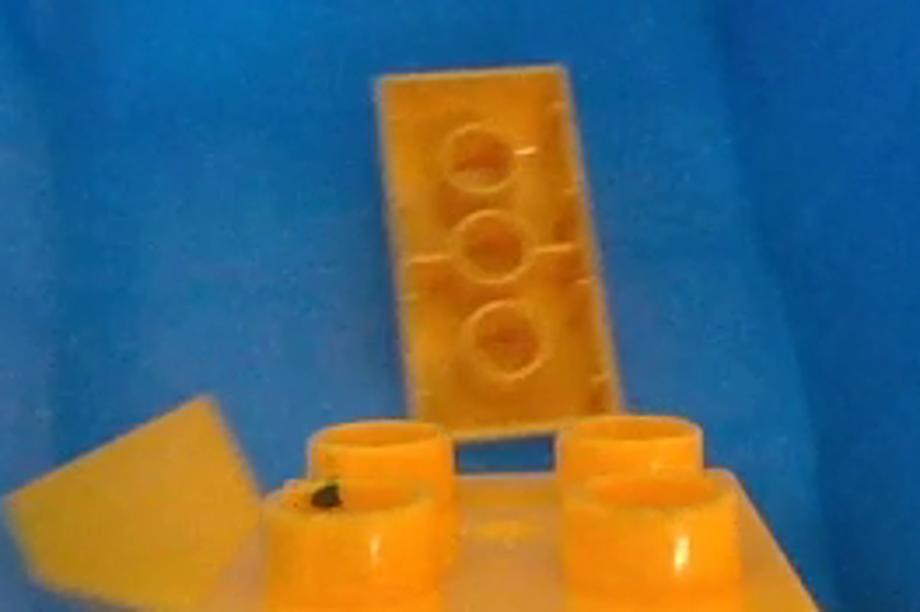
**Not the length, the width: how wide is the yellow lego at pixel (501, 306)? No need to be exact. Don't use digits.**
three centimetres

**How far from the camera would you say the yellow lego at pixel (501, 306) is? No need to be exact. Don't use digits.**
twenty-two centimetres

